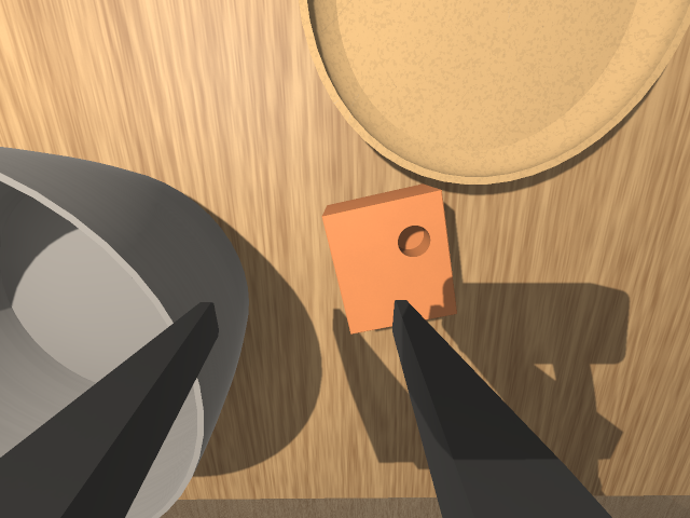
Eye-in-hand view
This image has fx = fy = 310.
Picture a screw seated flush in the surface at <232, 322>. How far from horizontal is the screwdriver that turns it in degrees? Roughly 6°
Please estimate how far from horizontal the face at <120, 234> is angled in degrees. Roughly 89°
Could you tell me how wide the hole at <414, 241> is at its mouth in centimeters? Roughly 1.6 centimetres
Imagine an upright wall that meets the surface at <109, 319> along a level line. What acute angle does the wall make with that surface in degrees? Roughly 90°
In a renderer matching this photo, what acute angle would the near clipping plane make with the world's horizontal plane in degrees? Roughly 18°
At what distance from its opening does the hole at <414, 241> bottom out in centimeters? Roughly 1.4 centimetres
